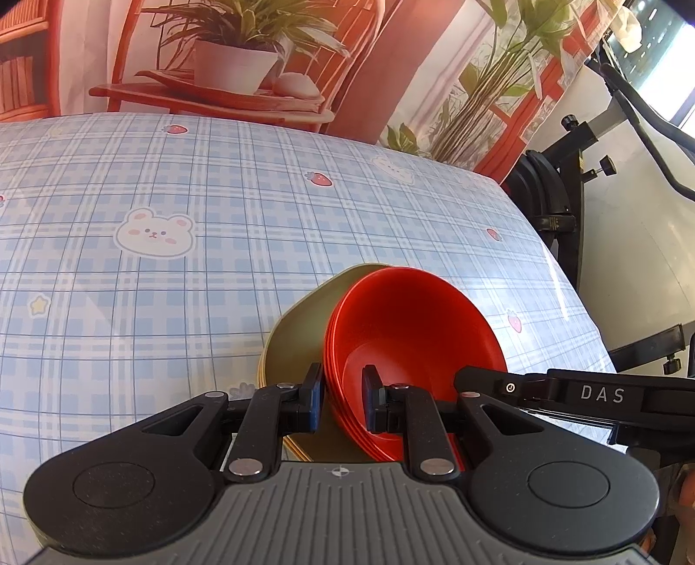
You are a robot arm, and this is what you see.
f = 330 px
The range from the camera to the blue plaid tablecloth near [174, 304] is 20.0 centimeters.
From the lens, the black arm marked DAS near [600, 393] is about 10.6 centimeters away.
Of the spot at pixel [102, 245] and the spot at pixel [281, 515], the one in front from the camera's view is the spot at pixel [281, 515].
